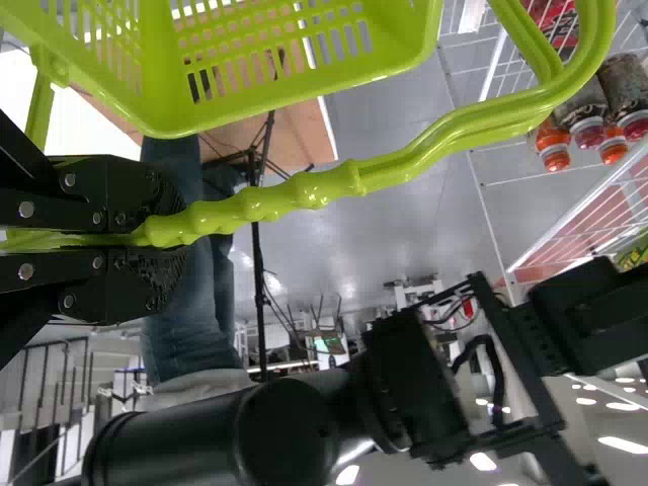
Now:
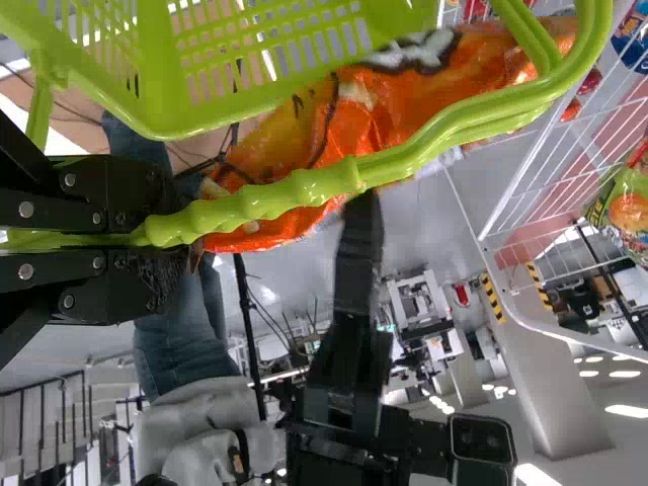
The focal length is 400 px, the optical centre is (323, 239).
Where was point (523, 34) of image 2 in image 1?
moved
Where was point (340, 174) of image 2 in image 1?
moved
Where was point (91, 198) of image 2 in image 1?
on the gripper
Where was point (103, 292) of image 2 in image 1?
on the gripper
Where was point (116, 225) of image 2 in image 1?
on the gripper
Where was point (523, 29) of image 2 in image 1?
moved
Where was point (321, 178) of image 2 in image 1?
moved
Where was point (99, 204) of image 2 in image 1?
on the gripper
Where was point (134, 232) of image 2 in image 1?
on the gripper
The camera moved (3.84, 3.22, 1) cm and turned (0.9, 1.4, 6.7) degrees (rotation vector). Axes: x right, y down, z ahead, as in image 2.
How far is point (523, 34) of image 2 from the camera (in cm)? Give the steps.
Match in image 1: it moved, so can't triangulate
Depth ≈ 16.9 cm
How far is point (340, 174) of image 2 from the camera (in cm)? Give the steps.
Match in image 1: it moved, so can't triangulate
Depth ≈ 13.9 cm
